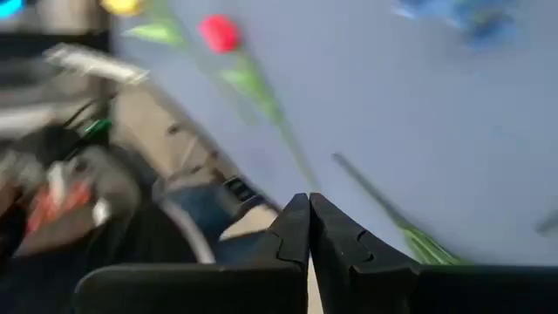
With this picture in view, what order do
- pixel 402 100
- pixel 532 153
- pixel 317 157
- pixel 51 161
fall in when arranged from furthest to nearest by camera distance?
1. pixel 51 161
2. pixel 317 157
3. pixel 402 100
4. pixel 532 153

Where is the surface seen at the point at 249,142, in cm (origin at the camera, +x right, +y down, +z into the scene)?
(-4.6, -2.4, 40.0)

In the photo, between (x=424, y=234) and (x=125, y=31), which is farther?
(x=125, y=31)

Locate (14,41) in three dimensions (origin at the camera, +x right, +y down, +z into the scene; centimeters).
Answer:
(-44.0, -19.4, 45.9)

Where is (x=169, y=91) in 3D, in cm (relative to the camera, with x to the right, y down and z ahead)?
(-19.2, -11.7, 47.9)

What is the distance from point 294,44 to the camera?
30.7cm

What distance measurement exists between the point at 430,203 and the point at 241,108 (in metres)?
0.256

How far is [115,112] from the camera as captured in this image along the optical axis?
64.7cm

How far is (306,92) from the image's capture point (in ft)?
1.039

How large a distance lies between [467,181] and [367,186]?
94 millimetres

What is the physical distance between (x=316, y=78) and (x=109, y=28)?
465mm

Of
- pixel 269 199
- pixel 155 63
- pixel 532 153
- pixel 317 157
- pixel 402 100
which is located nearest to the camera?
pixel 532 153

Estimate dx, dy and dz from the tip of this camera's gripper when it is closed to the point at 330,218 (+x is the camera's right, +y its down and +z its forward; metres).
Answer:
(0.003, -0.001, -0.027)

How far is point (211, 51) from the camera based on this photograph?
1.269 feet

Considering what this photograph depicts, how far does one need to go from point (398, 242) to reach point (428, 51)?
194 mm

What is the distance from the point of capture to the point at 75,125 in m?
0.669

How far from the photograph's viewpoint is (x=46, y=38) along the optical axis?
493 mm

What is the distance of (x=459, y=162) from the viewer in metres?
0.245

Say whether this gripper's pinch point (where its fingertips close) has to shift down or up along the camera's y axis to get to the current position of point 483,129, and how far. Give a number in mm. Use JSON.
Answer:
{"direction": "up", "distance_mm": 43}

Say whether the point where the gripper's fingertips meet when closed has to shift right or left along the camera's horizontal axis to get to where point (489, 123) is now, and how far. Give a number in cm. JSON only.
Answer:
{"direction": "right", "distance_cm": 15.5}

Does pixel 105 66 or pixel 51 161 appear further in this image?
pixel 51 161

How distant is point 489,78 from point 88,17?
2.149 feet

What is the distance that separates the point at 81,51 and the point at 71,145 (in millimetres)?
234

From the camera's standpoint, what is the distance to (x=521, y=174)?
221 mm

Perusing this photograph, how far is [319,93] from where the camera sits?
0.307 metres

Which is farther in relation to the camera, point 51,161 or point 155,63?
point 51,161

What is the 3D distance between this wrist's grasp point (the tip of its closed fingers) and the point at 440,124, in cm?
19.3
